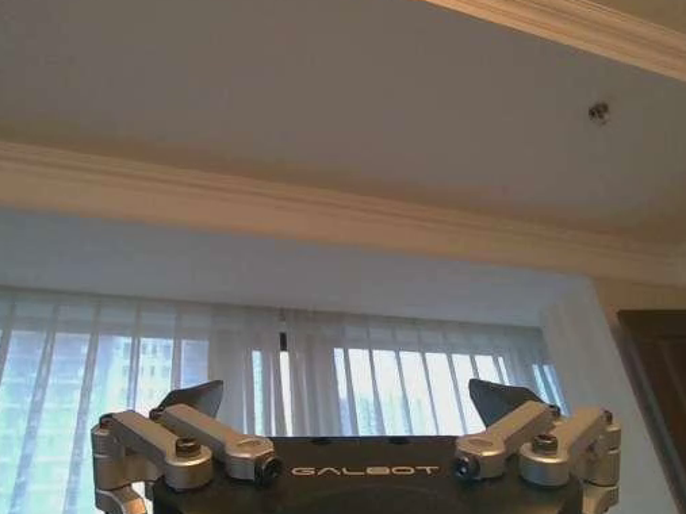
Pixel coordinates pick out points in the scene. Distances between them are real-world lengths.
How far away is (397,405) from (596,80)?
6.234ft

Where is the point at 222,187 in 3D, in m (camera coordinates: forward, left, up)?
(2.064, 0.470, 0.272)

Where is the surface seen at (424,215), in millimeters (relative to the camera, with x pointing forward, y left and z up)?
(2400, -359, 185)

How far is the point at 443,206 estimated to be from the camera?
2415 millimetres

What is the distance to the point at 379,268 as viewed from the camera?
7.848 feet

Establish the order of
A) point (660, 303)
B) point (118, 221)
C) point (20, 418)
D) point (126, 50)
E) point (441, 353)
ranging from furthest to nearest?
point (441, 353)
point (660, 303)
point (20, 418)
point (118, 221)
point (126, 50)

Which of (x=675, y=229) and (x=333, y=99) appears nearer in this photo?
(x=333, y=99)

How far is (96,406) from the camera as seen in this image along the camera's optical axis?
231.0 cm

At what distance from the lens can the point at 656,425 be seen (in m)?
2.278

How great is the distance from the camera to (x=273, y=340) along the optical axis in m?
2.862

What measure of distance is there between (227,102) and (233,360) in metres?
1.426

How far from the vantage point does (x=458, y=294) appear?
2714 millimetres

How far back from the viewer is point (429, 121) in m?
1.921

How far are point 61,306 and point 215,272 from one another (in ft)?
2.754

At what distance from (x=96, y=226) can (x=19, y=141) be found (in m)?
0.384

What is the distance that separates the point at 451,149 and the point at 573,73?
484 mm

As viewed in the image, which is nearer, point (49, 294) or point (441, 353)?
point (49, 294)

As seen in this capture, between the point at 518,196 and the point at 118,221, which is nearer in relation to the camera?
the point at 118,221

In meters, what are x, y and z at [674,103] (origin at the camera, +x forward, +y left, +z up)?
(1.958, -1.186, 0.550)

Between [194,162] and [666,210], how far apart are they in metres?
2.208

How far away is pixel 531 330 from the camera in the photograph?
3.621 metres

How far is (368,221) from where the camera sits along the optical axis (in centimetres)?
227.1

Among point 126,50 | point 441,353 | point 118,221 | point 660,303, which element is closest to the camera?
point 126,50
